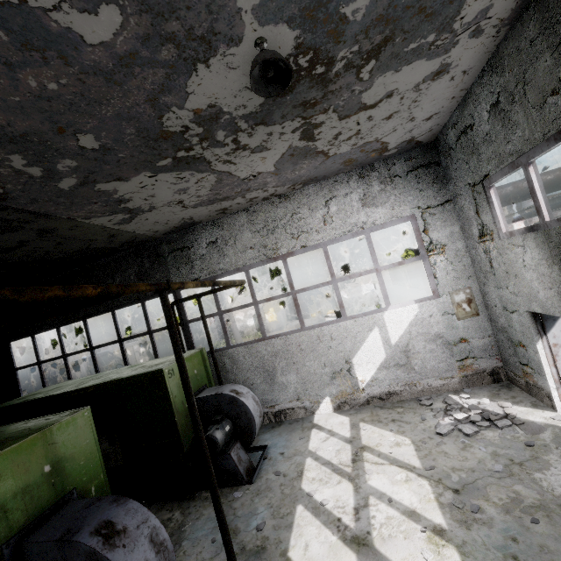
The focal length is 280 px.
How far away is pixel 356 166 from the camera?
8234 mm

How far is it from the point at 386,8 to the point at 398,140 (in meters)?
4.24

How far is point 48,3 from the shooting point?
2439 mm

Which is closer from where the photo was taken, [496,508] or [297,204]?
[496,508]

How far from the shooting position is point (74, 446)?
166 inches

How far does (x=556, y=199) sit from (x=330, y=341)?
266 feet

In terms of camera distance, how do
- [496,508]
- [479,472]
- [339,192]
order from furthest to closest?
[339,192] → [479,472] → [496,508]

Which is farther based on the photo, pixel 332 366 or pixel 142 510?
pixel 332 366

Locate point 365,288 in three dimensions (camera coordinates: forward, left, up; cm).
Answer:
(3016, -909, -90)

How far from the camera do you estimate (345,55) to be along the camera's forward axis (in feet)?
12.9

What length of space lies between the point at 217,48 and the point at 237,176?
346cm

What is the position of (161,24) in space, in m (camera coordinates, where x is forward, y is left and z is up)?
(2.87, 1.22, 2.62)

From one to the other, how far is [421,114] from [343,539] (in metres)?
8.19

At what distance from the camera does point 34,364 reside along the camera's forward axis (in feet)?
36.5

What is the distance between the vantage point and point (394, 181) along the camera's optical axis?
320 inches

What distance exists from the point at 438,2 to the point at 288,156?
349 cm

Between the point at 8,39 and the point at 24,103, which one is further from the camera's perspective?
the point at 24,103

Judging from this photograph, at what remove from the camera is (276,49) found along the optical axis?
3535mm

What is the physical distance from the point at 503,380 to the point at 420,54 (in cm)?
803

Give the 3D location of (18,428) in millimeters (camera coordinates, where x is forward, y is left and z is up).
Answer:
(4410, 4114, -2322)

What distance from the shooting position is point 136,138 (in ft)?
14.6

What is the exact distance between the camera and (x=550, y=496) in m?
4.12

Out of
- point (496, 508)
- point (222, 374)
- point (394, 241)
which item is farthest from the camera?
point (394, 241)
